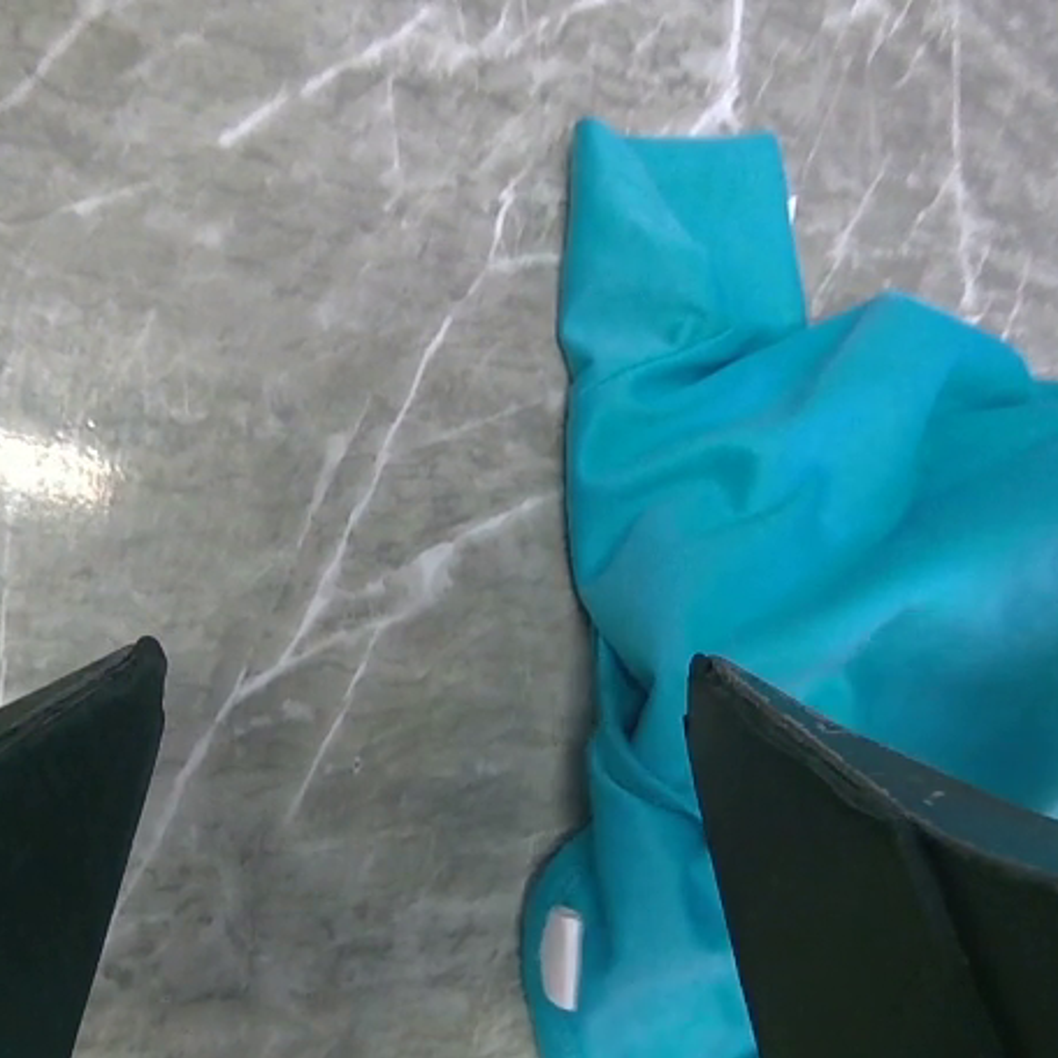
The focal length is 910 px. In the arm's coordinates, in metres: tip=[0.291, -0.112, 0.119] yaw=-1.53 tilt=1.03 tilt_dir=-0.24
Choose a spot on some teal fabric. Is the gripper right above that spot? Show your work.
Teal fabric: pixel (950, 546)
Going straight down, the gripper lands at: (277, 658)
Error right in the picture ≈ 0.163 m
Error up in the picture ≈ 0.031 m
Picture right, in the arm's axes = (cos(yaw), sin(yaw)) = (cos(-1.53), sin(-1.53)) = (0.041, -0.999)
Picture up, in the arm's axes = (-sin(yaw), cos(yaw)) = (0.999, 0.041)
Move = error right * picture right + error up * picture up = 0.163 * (0.041, -0.999) + 0.031 * (0.999, 0.041) = (0.038, -0.162) m
Goal = tip + move = (0.291, -0.112) + (0.038, -0.162) = (0.329, -0.274) m
Length of the move = sqrt(0.038^2 + (-0.162)^2) = 0.166 m
Lined up (within 0.02 m)? 0.166 >= 0.02, so no
